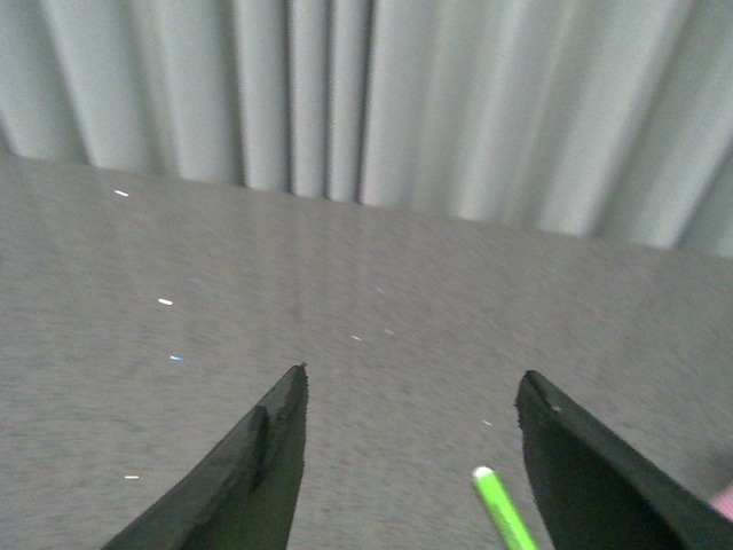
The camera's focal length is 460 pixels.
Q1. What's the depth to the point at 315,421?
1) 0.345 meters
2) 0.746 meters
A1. 1

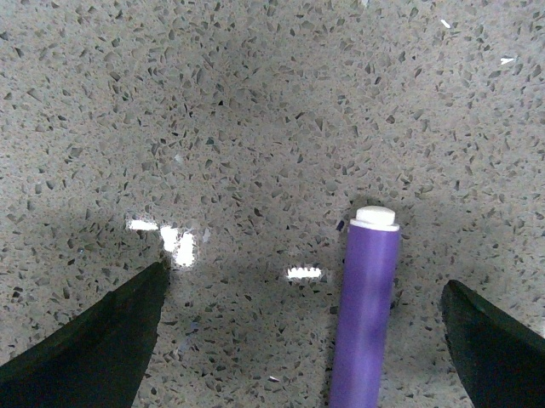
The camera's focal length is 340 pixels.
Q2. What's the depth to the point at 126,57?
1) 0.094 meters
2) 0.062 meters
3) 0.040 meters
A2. 1

